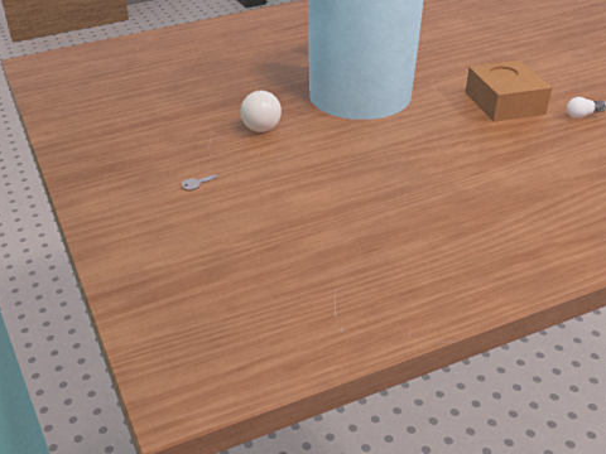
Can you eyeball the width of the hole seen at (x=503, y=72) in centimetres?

3.2

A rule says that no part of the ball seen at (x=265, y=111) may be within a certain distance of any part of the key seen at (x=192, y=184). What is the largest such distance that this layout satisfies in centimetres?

8.8

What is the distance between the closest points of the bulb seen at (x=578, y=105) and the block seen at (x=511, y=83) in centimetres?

2.0

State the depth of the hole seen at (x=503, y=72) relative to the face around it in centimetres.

0.3

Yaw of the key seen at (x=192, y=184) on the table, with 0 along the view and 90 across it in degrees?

58

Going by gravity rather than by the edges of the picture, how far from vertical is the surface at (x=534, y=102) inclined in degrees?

0

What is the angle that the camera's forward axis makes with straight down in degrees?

53

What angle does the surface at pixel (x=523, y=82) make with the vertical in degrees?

89

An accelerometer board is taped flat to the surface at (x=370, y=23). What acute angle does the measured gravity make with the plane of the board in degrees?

1

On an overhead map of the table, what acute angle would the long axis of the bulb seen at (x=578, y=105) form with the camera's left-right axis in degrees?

6

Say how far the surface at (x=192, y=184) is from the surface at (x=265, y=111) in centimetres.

12.8

